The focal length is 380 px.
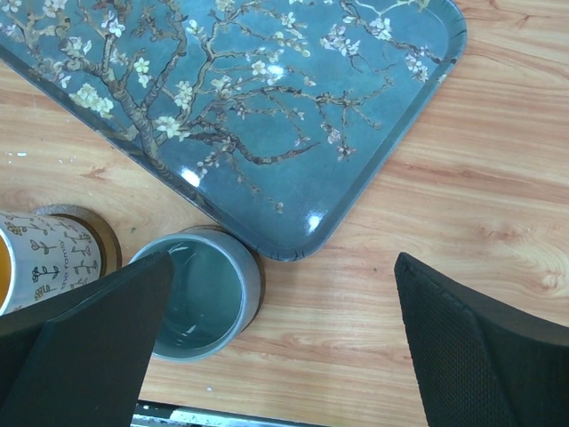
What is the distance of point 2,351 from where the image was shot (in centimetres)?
6.4

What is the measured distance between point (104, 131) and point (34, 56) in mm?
109

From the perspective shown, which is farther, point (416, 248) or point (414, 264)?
point (416, 248)

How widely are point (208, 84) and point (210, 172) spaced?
86 millimetres

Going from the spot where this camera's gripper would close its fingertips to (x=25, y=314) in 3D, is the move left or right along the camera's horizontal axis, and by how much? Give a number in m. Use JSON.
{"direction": "left", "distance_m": 0.055}

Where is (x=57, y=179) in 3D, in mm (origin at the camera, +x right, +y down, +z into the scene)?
(-219, -33, 372)

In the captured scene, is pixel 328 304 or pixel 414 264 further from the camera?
pixel 328 304

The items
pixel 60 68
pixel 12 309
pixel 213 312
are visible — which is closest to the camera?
pixel 12 309

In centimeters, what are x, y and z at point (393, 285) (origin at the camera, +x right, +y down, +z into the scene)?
(10.4, 6.8, 36.3)

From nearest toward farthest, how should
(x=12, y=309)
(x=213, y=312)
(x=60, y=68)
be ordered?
1. (x=12, y=309)
2. (x=213, y=312)
3. (x=60, y=68)

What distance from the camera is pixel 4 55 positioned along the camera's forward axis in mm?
374

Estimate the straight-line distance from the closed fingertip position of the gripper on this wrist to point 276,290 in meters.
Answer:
0.221

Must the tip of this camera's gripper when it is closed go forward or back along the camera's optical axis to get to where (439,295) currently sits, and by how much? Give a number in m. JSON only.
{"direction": "back", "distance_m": 0.044}

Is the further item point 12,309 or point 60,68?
point 60,68

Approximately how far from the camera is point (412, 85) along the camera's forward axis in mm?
371

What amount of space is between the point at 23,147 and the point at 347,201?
31.6cm

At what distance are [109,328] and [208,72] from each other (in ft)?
1.043

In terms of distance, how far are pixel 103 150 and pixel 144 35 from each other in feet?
0.392

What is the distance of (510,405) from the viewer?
7.2cm

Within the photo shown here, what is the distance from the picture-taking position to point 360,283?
0.364 metres

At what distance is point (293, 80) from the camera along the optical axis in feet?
1.213

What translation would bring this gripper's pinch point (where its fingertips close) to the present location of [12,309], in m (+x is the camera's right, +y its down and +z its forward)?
(-0.169, 0.042, 0.094)

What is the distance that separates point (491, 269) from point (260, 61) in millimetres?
302

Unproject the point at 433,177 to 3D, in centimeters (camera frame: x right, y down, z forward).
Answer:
(14.6, -3.5, 37.0)

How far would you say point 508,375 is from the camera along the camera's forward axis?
7.2 cm

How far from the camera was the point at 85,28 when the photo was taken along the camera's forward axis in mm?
375

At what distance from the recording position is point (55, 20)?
1.234 feet
